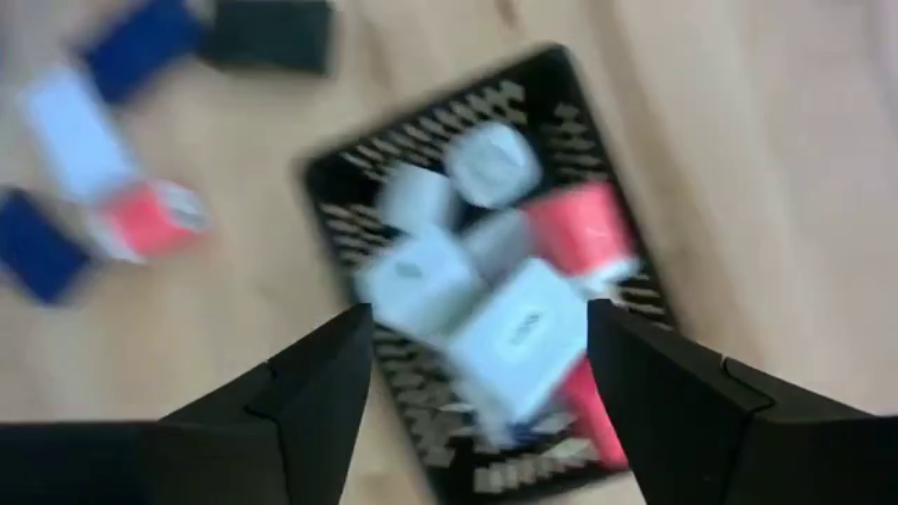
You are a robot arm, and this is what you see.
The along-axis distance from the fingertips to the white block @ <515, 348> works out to 4 centimetres.
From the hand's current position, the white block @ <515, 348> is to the right.
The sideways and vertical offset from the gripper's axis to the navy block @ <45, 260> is 22 centimetres left and 3 centimetres down.
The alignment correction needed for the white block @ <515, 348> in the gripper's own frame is 1 centimetre right and 3 centimetres down.
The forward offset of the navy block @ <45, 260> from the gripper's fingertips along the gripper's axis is 12 centimetres.
